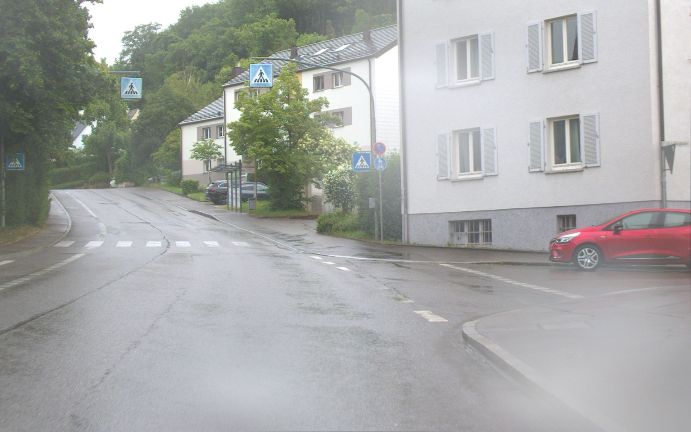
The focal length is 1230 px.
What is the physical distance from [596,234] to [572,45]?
33.2 ft

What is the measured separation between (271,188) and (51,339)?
66.7 metres

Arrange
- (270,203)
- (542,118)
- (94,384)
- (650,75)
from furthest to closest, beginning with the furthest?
(270,203)
(542,118)
(650,75)
(94,384)

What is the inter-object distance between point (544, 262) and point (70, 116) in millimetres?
19676

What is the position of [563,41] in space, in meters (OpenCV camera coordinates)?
(6.15, -4.71, 34.40)

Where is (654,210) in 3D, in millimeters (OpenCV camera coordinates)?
(6977, -36, 27626)

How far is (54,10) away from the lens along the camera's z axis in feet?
133

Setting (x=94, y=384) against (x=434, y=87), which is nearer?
(x=94, y=384)

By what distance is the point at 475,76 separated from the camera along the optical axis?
40185mm

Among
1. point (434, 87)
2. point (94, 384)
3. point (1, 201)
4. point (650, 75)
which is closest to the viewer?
point (94, 384)

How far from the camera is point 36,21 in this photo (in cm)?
3970

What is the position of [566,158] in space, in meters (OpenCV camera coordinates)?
(6.18, -1.46, 34.12)

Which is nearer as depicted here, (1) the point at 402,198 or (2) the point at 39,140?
(1) the point at 402,198

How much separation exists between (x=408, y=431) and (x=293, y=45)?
3251 centimetres

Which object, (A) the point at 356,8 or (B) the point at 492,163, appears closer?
(B) the point at 492,163

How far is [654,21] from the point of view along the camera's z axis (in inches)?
1241

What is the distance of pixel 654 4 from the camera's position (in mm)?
31527

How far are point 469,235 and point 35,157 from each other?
1703 cm

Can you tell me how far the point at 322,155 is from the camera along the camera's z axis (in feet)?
219

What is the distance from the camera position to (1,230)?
135 ft

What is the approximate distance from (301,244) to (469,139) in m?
6.82

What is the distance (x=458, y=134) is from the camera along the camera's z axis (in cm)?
3699

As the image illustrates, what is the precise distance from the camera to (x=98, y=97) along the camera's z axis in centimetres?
4495
